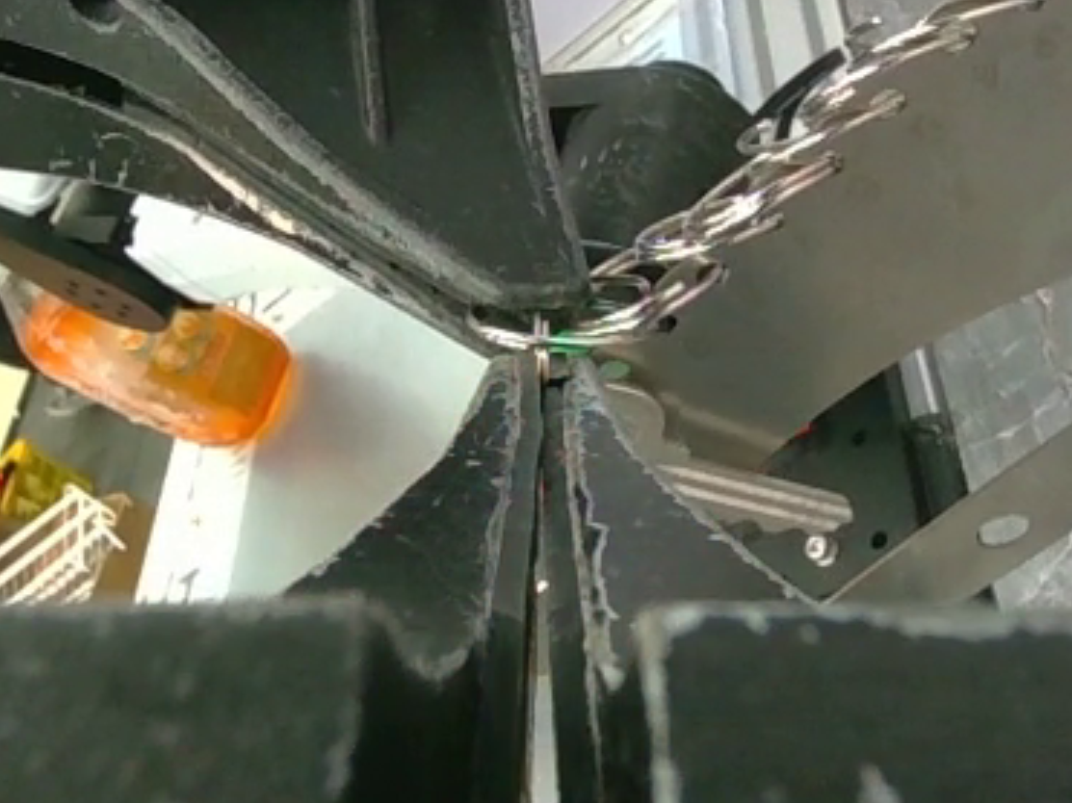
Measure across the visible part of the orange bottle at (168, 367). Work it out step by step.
Real size ≈ 16.0 cm
Endpoints: (19, 339), (283, 390)
Size in pixels = √((283 − 19)² + (390 − 339)²) = 269 px
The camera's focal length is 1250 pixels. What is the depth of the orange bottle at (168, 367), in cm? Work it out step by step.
Distance = focal length × real size / size in pixels = 1250 × 16.0 / 269 = 74.3 cm
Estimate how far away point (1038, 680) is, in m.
0.032
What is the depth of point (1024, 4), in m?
0.138
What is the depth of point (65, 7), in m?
0.178
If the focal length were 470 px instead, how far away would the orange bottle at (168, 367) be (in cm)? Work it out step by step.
Distance = focal length × real size / size in pixels = 470 × 16.0 / 269 = 28.0 cm
